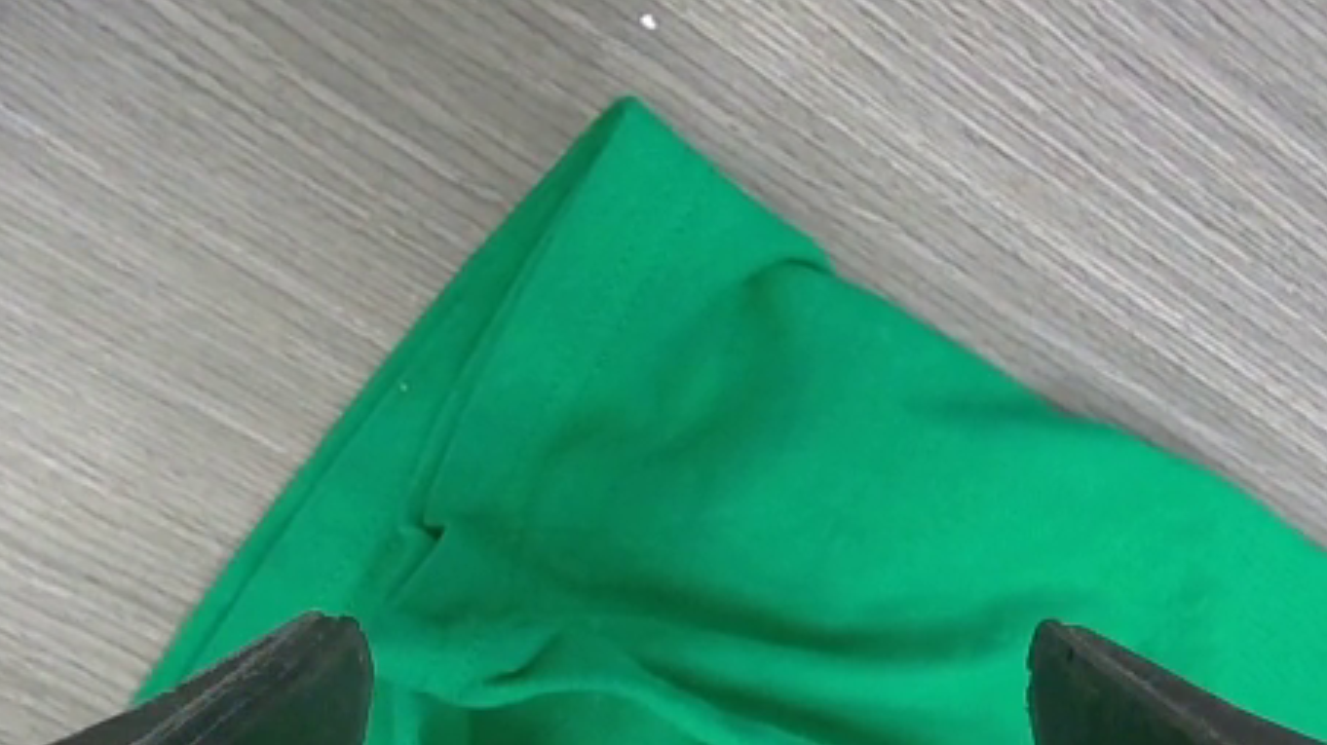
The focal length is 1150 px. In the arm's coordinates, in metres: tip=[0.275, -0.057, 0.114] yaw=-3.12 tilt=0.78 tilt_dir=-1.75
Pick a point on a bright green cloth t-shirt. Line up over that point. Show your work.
Bright green cloth t-shirt: pixel (697, 547)
Where the gripper would land: (613, 546)
Error right in the image: about 0.018 m
Error up in the image: about -0.001 m
Image right, in the arm's axes = (cos(yaw), sin(yaw)) = (cos(-3.12), sin(-3.12)) = (-1.000, -0.022)
Image up, in the arm's axes = (-sin(yaw), cos(yaw)) = (0.022, -1.000)
Move = error right * image right + error up * image up = 0.018 * (-1.000, -0.022) + (-0.001) * (0.022, -1.000) = (-0.018, 0.001) m
Target = tip + move = (0.275, -0.057) + (-0.018, 0.001) = (0.257, -0.056) m
Length of the move = sqrt((-0.018)^2 + 0.001^2) = 0.018 m
Lined up before moving (within 0.02 m)? 0.018 < 0.02, so yes
